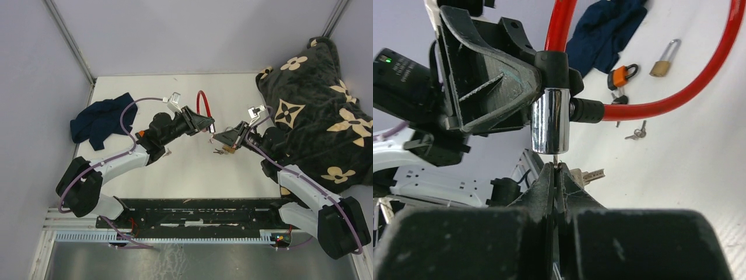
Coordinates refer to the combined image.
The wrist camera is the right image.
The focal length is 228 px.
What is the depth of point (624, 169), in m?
0.41
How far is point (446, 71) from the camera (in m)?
0.18
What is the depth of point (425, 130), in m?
0.27
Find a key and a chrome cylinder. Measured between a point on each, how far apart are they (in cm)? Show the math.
Key: at (556, 160), depth ≈ 13.9 cm
Chrome cylinder: at (549, 119), depth ≈ 12.9 cm
Difference in the image plane ≈ 2.4 cm
Depth difference = 13.9 − 12.9 = 1.0 cm
Straight-line distance = √(difference in the image plane² + depth difference²) = √(2.4² + 1.0²) = 2.6 cm
